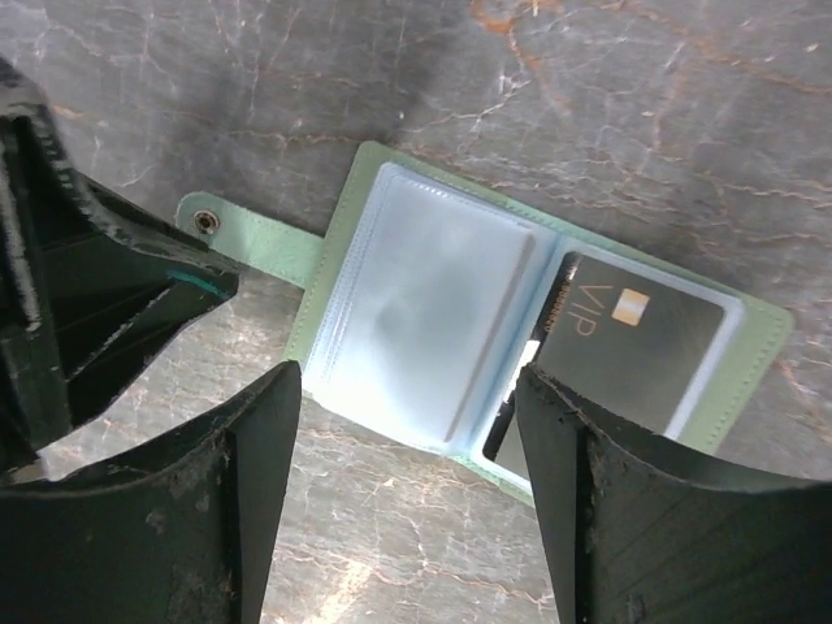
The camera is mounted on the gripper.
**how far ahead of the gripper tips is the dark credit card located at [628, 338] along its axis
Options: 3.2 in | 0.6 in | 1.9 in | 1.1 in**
1.1 in

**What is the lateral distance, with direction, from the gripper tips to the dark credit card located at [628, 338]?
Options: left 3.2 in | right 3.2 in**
right 3.2 in

